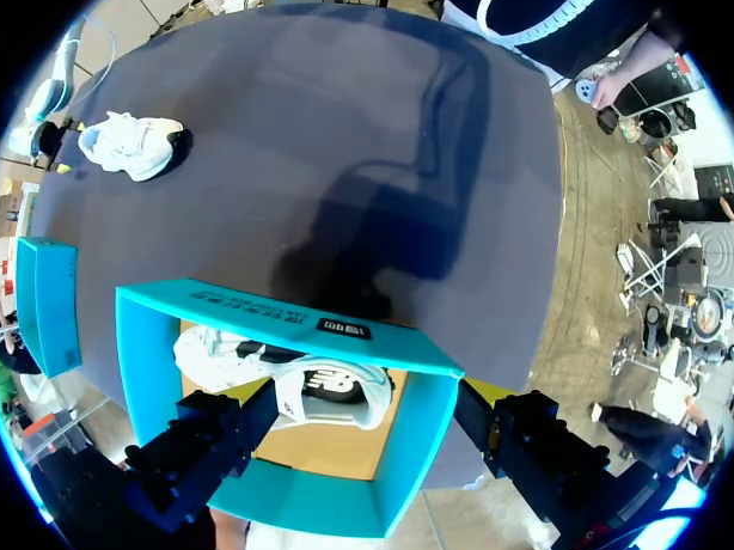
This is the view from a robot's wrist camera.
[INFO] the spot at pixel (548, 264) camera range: 357 mm
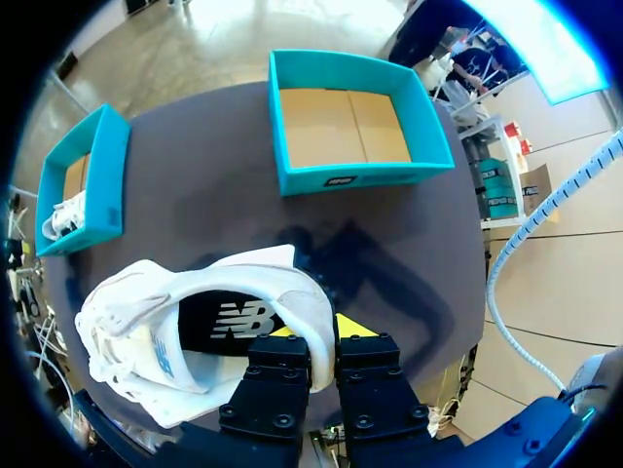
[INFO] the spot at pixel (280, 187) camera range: 396 mm
